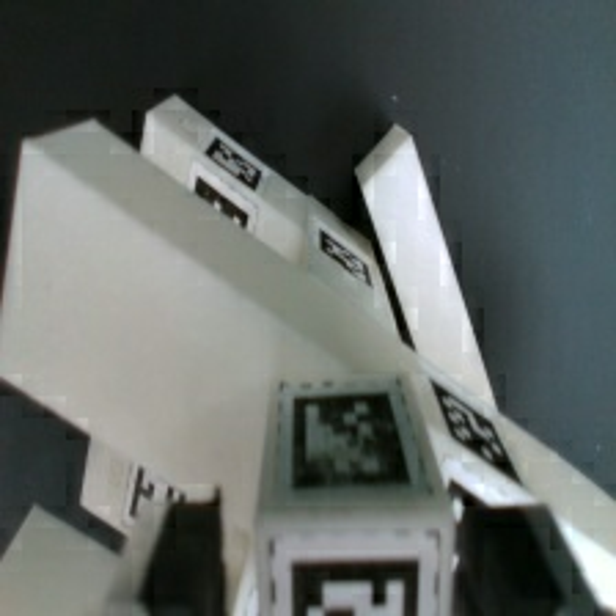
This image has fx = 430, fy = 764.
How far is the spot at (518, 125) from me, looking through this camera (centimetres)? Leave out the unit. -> 18.5
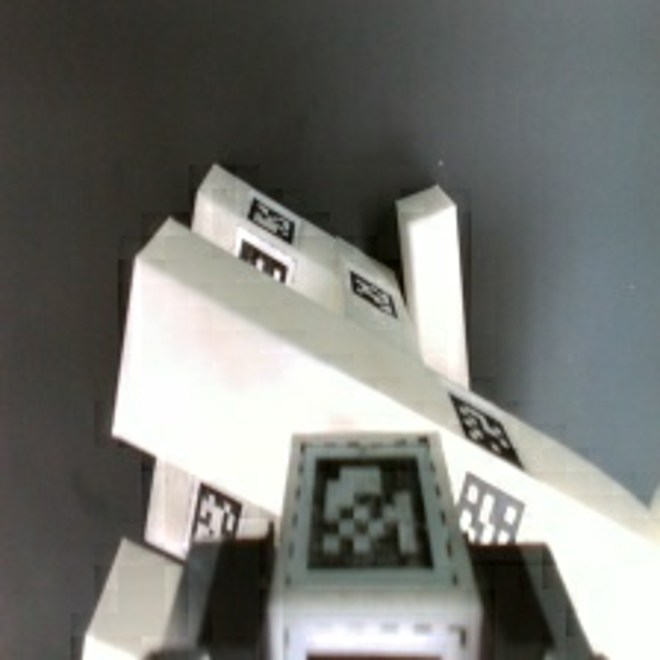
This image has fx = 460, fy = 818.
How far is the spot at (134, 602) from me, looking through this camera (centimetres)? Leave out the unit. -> 15.2
